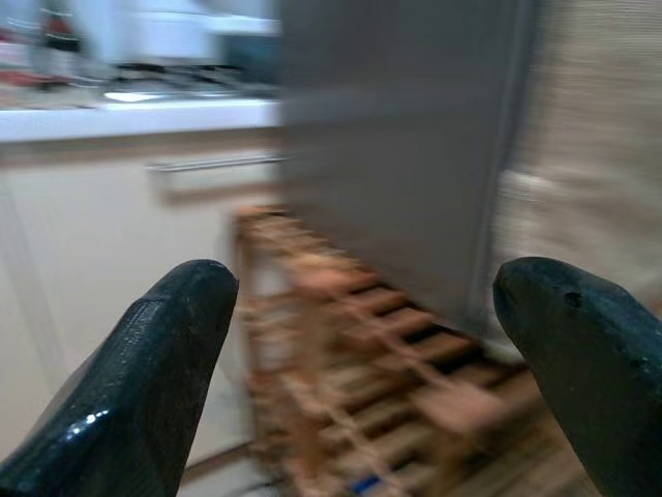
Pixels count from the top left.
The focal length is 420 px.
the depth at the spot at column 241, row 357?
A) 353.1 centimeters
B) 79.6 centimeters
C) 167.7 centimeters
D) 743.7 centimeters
B

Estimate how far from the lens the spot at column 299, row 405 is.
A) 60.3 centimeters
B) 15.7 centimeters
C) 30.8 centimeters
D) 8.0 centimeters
A

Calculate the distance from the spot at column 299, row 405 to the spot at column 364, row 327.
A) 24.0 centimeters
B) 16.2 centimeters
A

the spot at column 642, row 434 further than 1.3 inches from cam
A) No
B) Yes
B

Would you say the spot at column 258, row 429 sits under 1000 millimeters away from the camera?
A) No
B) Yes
B

